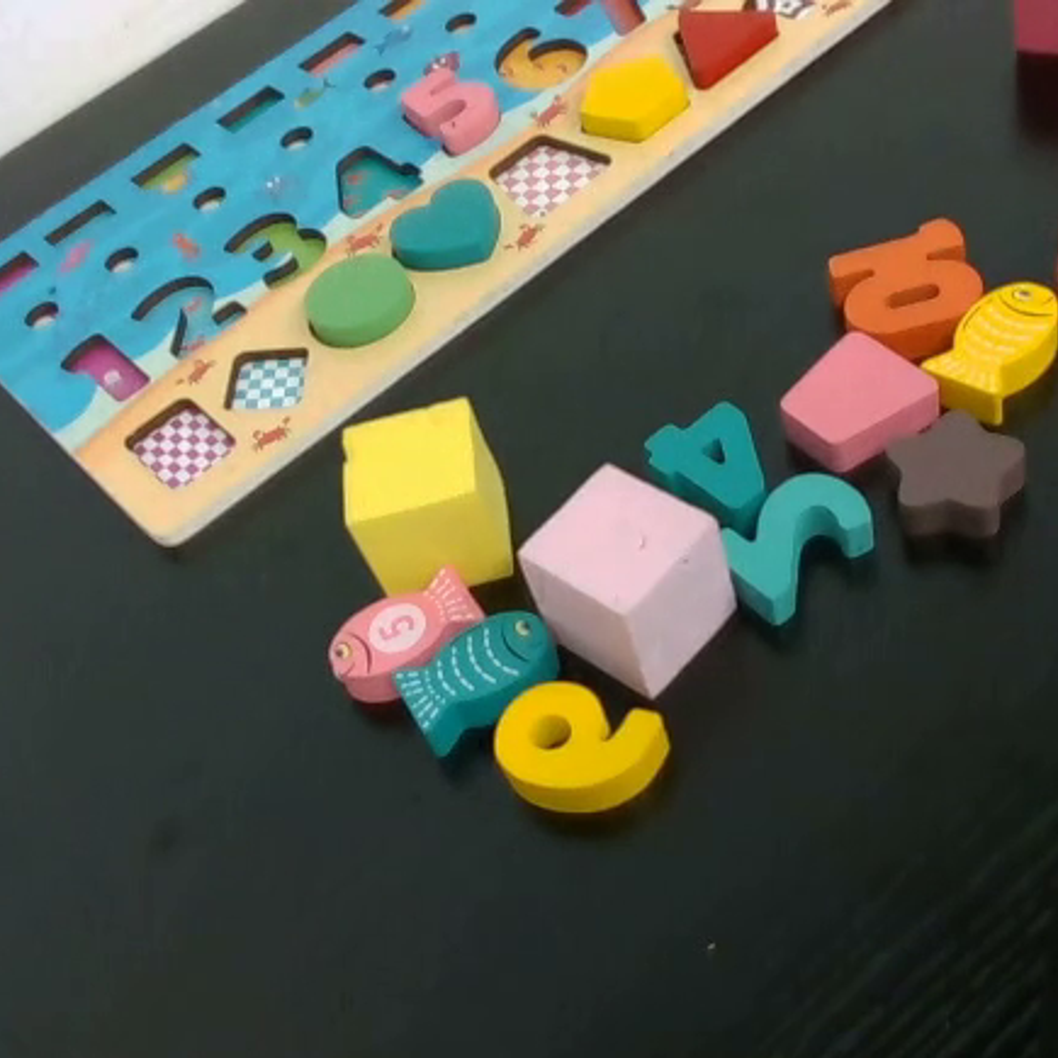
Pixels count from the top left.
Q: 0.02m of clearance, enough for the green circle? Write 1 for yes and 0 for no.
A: 0
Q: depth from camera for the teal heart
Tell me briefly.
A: Approximately 0.490m.
